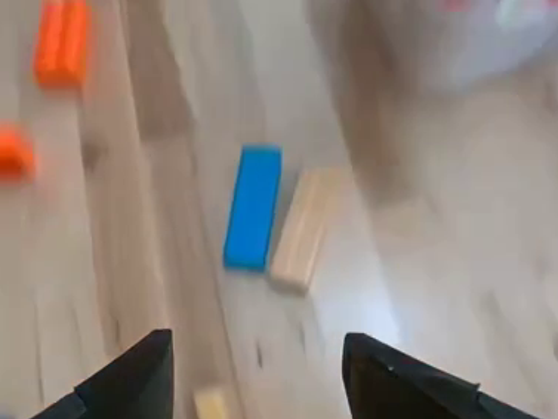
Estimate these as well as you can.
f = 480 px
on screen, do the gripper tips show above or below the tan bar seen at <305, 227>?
below

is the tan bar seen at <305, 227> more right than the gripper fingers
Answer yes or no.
yes

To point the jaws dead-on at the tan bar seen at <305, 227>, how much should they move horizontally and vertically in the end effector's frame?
right: 0.043 m, down: 0.023 m

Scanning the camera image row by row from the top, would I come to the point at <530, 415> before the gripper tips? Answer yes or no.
no

